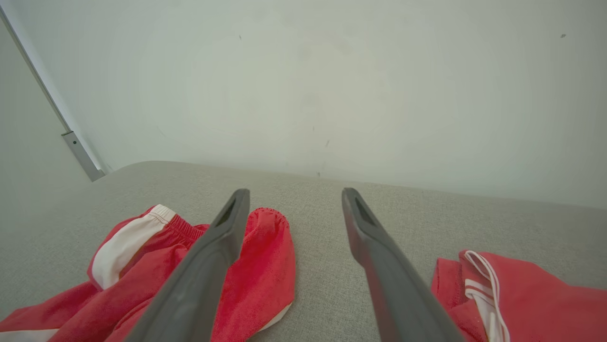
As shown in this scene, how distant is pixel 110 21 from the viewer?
595 millimetres

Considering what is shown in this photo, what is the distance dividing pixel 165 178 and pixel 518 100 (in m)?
0.653

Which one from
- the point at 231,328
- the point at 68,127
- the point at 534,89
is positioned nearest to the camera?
the point at 231,328

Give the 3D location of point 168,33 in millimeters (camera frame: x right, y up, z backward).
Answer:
(-331, 336, -554)

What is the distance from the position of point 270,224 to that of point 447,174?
1.335 ft

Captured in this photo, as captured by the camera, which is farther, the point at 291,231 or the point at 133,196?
the point at 133,196

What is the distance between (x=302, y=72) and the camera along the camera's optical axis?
0.485 metres

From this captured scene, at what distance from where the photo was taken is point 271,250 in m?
0.235

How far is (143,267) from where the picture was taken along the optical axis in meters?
0.197

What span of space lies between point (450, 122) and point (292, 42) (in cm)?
34.0

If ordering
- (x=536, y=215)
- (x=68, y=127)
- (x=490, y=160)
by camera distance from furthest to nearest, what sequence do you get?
(x=68, y=127) > (x=490, y=160) > (x=536, y=215)

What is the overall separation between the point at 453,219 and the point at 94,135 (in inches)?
47.52

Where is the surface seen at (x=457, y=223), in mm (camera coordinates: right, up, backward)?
(187, -65, -281)

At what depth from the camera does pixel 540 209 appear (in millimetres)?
295

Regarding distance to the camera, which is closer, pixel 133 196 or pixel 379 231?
pixel 379 231

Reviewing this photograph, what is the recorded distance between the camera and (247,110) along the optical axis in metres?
0.584

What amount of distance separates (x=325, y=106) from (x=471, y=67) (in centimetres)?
26.4

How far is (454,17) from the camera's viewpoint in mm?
353

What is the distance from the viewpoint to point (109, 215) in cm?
36.8

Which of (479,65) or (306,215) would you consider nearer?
(306,215)

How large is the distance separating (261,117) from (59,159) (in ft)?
2.980

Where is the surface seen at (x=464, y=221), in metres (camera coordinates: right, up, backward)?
(0.197, -0.062, -0.284)

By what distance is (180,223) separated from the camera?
0.821 feet
